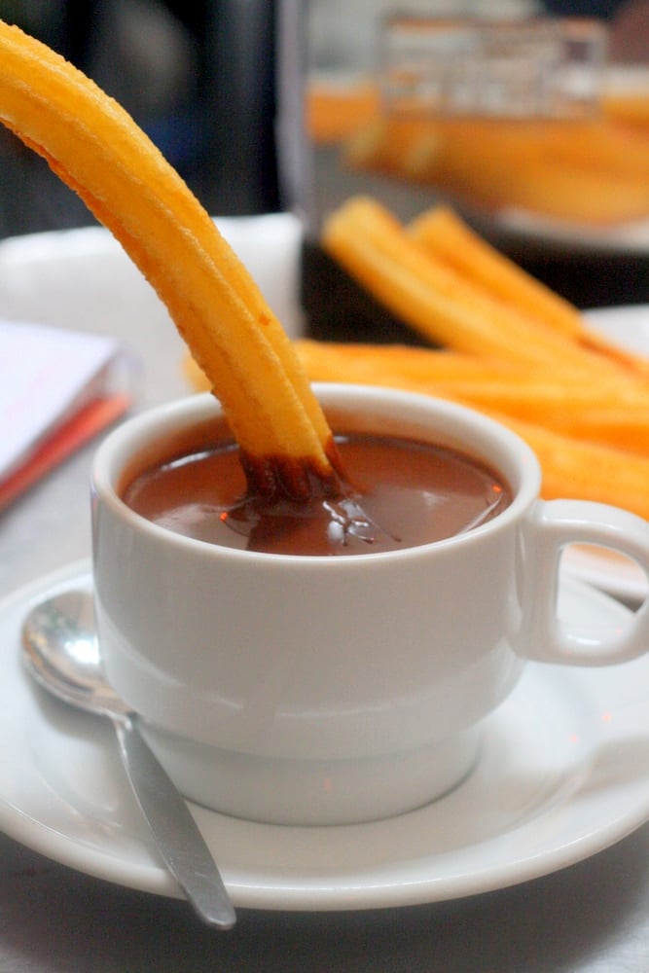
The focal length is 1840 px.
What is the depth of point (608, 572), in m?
0.42
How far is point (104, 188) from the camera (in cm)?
30.9
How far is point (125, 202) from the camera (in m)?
0.31
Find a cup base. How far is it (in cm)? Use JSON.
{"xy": [314, 779], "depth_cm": 32.2}
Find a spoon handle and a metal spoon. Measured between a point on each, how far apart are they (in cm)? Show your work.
Spoon handle: at (174, 829), depth ≈ 31.0 cm
Metal spoon: at (151, 783), depth ≈ 32.7 cm
Gap across the image ≈ 0.7 cm
Depth gap = 32.7 − 31.0 = 1.7 cm
Straight-line distance = √(gap across the image² + depth gap²) = √(0.7² + 1.7²) = 1.8 cm
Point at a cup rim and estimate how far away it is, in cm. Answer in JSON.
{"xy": [329, 394], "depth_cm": 37.7}
